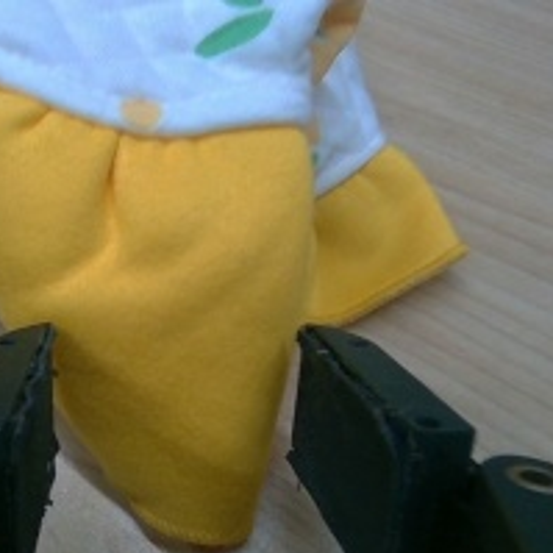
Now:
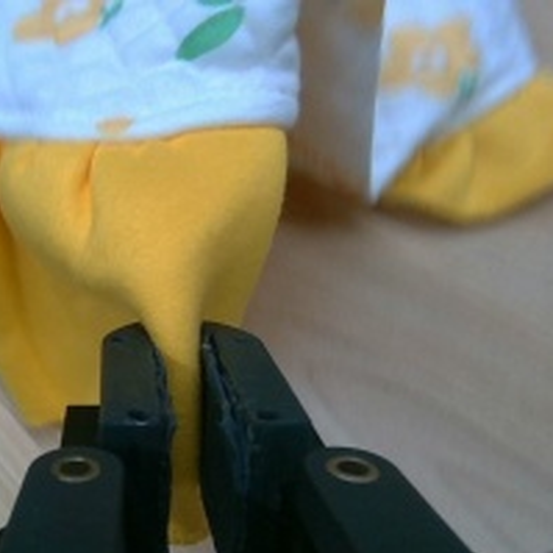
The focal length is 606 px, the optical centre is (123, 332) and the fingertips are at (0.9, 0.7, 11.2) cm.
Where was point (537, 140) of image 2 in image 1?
[387, 227]
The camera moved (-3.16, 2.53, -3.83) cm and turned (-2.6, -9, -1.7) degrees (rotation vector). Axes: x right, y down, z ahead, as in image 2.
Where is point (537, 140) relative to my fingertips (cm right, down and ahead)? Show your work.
Same point in image 1: (387, 227)
Lens distortion: small
Corrected for the turn = (387, 227) rotated by (2.6, 9, 1.7) degrees = (517, 198)
Disparity in y = 198 − 140 = 58 px
Pixels from centre = 198 − 332 = -134 px
Depth = (focal length × move down − pixels from centre × move ahead) / disparity = (606 × 2.53 − (-134) × (-3.83)) / 58 = (1533.18 − 513.22) / 58 = 1019.96 / 58 = 17.6 cm
Right of the camera = (x − centre x) × depth / focal length = (537 − 123) × 17.6 / 606 = 12.0 cm
Down from the camera = (y − centre y) × depth / focal length = (140 − 332) × 17.6 / 606 = -5.6 cm
Offset = (right, down, depth) − fingertips = (12.0, -5.6, 17.6) − (0.9, 0.7, 11.2) = (11.1, -6.3, 6.4) cm
Would the fingertips close on that exact spot? no
